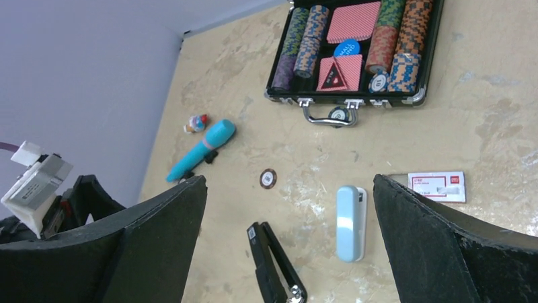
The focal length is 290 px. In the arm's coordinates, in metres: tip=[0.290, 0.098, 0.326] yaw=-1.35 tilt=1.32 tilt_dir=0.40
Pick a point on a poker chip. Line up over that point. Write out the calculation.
Poker chip: pixel (267, 178)
Where the gripper would land: (426, 251)
Offset right in the image ≈ -0.257 m
Offset up in the image ≈ 0.149 m
Image right, in the arm's axes = (cos(yaw), sin(yaw)) = (cos(-1.35), sin(-1.35)) = (0.219, -0.976)
Image up, in the arm's axes = (-sin(yaw), cos(yaw)) = (0.976, 0.219)
Move = offset right × image right + offset up × image up = -0.257 × (0.219, -0.976) + 0.149 × (0.976, 0.219) = (0.089, 0.283) m
Target = tip + move = (0.290, 0.098) + (0.089, 0.283) = (0.379, 0.381) m
Distance to move = √(0.089² + 0.283²) = 0.297 m
Lined up already (within 0.02 m)? 0.297 ≥ 0.02, so no
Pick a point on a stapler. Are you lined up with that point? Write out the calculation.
Stapler: pixel (264, 244)
Where the gripper would land: (426, 251)
Offset right in the image ≈ -0.242 m
Offset up in the image ≈ 0.025 m
Image right, in the arm's axes = (cos(yaw), sin(yaw)) = (cos(-1.35), sin(-1.35)) = (0.219, -0.976)
Image up, in the arm's axes = (-sin(yaw), cos(yaw)) = (0.976, 0.219)
Move = offset right × image right + offset up × image up = -0.242 × (0.219, -0.976) + 0.025 × (0.976, 0.219) = (-0.029, 0.242) m
Target = tip + move = (0.290, 0.098) + (-0.029, 0.242) = (0.261, 0.340) m
Distance to move = √((-0.029)² + 0.242²) = 0.244 m
Lined up (within 0.02 m)? 0.244 ≥ 0.02, so no
